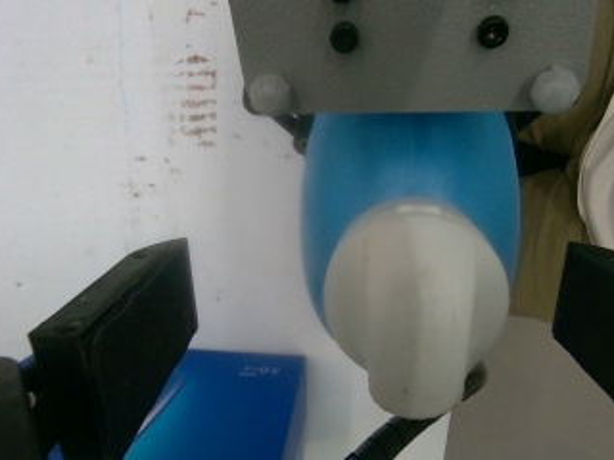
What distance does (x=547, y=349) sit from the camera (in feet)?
3.414

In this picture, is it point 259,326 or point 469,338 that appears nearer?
point 469,338

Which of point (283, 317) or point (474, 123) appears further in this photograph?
point (283, 317)

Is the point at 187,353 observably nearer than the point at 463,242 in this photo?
No

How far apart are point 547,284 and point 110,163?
1.470 feet

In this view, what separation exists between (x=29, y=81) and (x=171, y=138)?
126 mm

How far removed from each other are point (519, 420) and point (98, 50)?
4.118ft

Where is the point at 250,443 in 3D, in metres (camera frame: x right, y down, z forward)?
(-0.037, 0.141, 0.276)

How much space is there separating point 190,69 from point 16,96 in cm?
15.2

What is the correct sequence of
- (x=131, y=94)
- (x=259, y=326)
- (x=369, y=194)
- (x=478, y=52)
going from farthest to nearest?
(x=259, y=326)
(x=131, y=94)
(x=369, y=194)
(x=478, y=52)

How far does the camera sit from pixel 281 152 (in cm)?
34.7

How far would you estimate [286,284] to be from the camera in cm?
37.2

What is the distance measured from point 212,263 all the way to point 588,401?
116.4cm

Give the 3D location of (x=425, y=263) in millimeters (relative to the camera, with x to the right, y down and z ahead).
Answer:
(20, 6, 68)

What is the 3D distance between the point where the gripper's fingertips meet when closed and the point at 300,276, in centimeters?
26.0

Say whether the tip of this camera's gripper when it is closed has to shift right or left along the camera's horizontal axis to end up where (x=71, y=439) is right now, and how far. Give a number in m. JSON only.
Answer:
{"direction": "left", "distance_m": 0.054}

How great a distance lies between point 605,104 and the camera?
1.305 ft

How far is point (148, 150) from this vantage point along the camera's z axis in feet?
1.178

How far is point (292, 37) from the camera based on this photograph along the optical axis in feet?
0.219

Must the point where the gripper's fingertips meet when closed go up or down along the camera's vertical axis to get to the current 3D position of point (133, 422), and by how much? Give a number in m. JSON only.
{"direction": "down", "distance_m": 0.027}

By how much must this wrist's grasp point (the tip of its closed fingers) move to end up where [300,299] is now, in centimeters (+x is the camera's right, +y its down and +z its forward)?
(-2.2, 5.5, 26.1)

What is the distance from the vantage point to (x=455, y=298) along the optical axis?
0.068 m

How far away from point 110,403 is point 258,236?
0.298 meters

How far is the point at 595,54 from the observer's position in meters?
0.388

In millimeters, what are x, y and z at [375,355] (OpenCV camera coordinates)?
(12, 22, 73)

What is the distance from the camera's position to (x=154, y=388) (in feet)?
0.272

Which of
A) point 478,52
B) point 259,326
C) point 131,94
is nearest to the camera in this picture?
point 478,52
